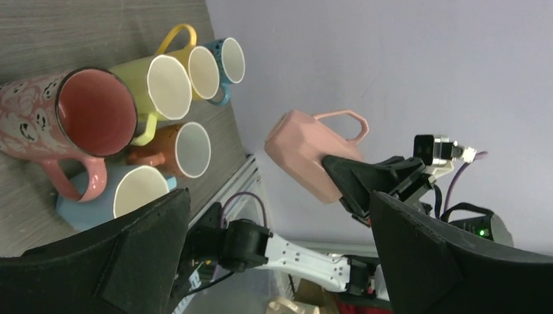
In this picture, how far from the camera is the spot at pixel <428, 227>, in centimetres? about 9.1 cm
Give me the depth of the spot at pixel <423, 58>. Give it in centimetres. about 60.3 cm
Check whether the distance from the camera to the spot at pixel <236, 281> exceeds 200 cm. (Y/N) N
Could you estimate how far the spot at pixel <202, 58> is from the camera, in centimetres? about 48.3 cm
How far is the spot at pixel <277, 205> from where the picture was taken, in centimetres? about 91.4 cm
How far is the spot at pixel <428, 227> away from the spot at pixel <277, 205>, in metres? about 0.834 m
